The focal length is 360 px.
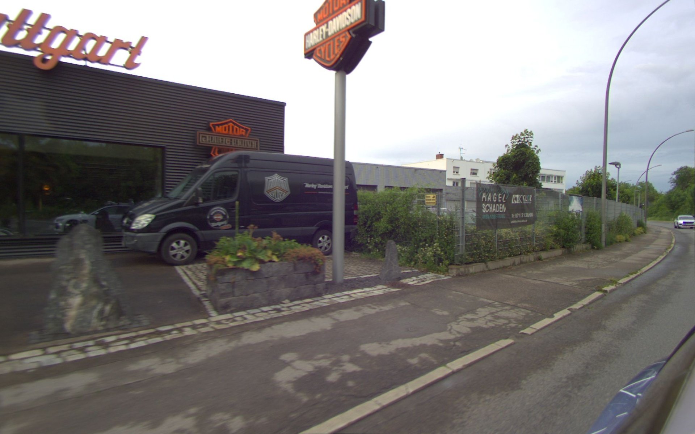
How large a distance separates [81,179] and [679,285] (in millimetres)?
34188

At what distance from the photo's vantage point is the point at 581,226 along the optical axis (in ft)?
45.8

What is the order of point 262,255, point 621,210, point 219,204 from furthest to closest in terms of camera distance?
point 621,210 > point 219,204 > point 262,255

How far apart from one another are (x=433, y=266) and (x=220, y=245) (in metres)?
4.85

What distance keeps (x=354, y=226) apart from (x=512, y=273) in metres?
4.21

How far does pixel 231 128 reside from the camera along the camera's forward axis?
33.5 ft

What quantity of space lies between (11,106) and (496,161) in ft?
54.8

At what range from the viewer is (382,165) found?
132 ft

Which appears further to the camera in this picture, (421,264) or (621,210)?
(621,210)

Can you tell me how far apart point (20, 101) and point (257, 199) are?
17.9 ft

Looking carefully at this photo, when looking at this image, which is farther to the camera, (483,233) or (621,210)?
(621,210)

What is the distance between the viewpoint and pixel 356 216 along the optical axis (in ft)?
34.5

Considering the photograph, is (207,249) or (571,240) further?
(571,240)

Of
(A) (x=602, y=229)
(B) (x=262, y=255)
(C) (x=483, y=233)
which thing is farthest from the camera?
(A) (x=602, y=229)

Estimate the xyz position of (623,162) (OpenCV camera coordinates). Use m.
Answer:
(20.14, -3.45, 25.77)

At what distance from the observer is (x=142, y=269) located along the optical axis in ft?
22.8

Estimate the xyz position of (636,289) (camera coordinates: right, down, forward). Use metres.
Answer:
(5.99, 1.52, 7.34)

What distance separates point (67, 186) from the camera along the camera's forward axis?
27.2m

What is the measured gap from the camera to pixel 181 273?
688 cm

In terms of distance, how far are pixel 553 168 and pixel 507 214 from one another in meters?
81.6

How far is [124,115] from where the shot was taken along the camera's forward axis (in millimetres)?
8984

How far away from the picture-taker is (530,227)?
1068cm

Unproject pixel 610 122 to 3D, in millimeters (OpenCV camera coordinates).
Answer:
(11596, -3796, 15594)
